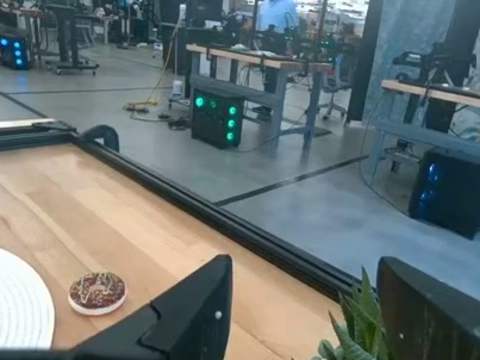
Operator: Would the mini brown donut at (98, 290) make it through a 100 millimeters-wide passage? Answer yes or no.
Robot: yes
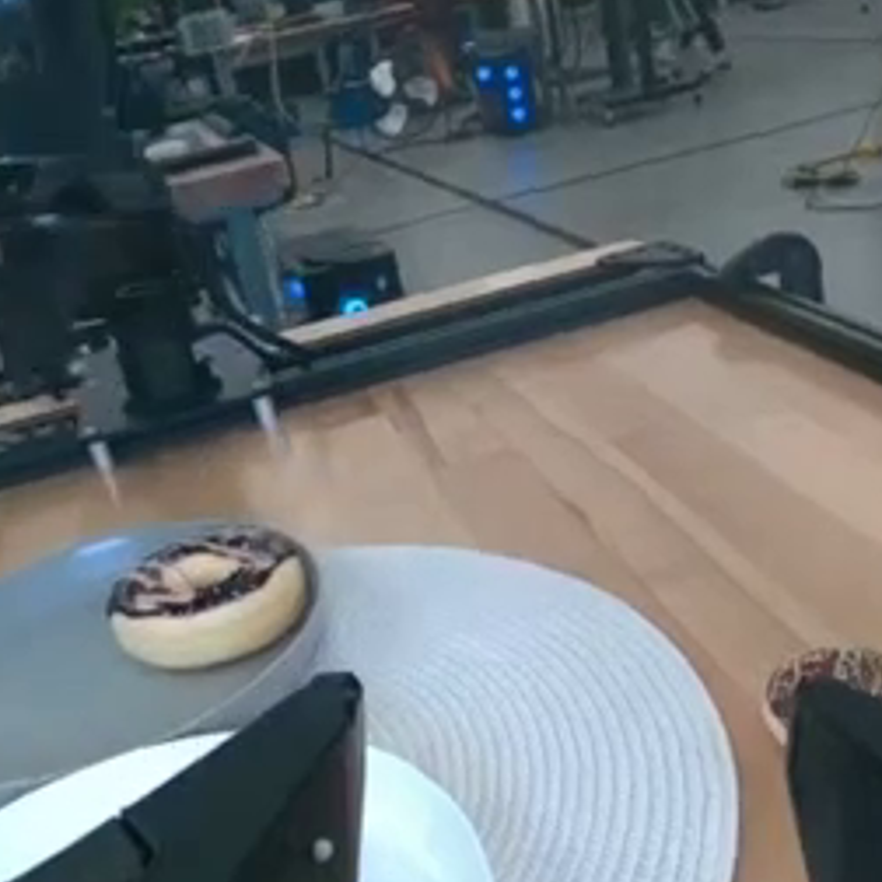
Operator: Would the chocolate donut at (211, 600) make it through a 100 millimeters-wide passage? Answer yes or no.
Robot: yes
